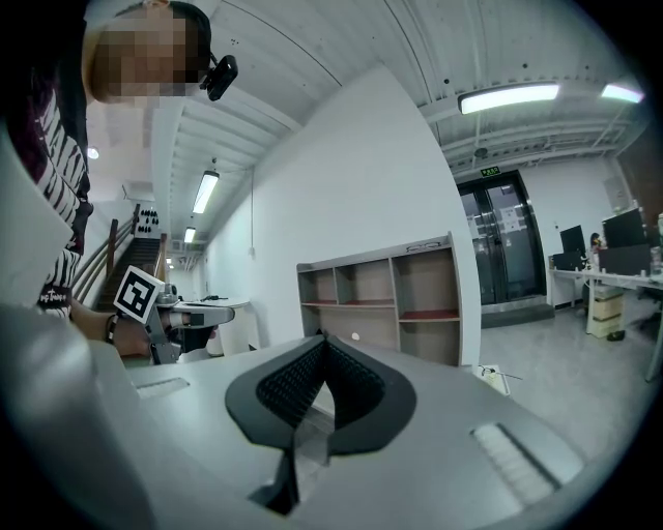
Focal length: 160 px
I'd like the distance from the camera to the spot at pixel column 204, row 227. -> Approximately 3.45 m.
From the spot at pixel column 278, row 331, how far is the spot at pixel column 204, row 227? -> That's roughly 3.82 m.
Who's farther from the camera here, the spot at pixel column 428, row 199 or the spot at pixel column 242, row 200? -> The spot at pixel column 242, row 200 is further away.
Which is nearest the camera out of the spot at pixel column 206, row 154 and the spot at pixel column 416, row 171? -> I'd say the spot at pixel column 416, row 171.
